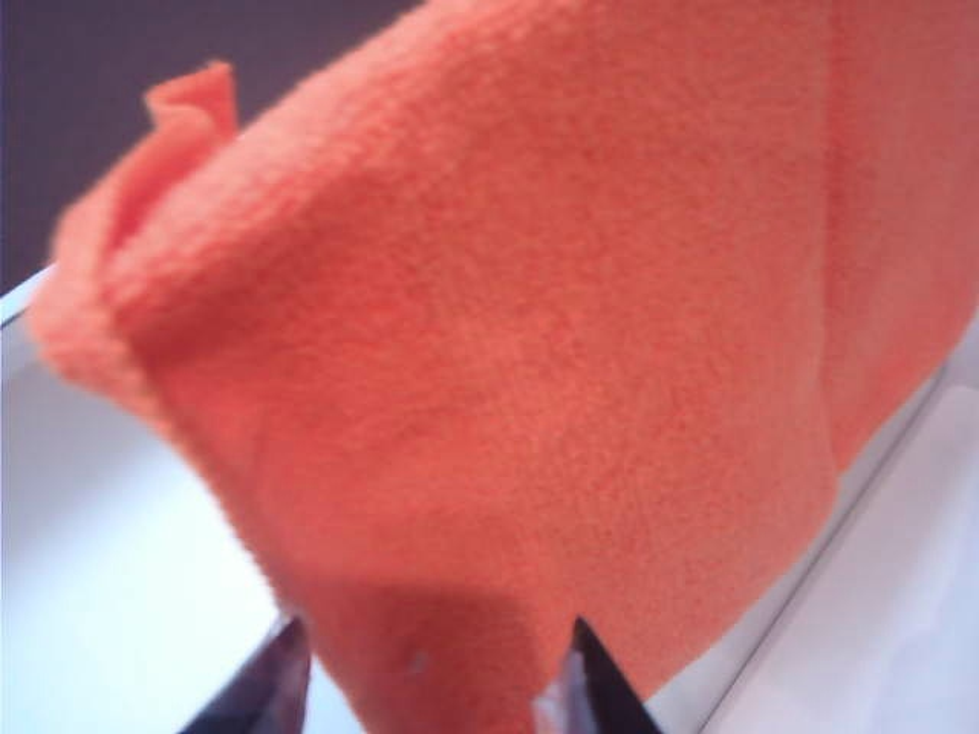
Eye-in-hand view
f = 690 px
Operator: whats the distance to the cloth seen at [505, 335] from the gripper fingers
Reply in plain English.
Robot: Measured at the fingertips, my distance to the cloth seen at [505, 335] is 44 mm.
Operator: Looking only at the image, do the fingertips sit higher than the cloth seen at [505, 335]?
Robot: No.
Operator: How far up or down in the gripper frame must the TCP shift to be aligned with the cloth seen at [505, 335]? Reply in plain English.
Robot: The up/down move of the end effector in its own frame that lines it up with the cloth seen at [505, 335] is 34 mm up.
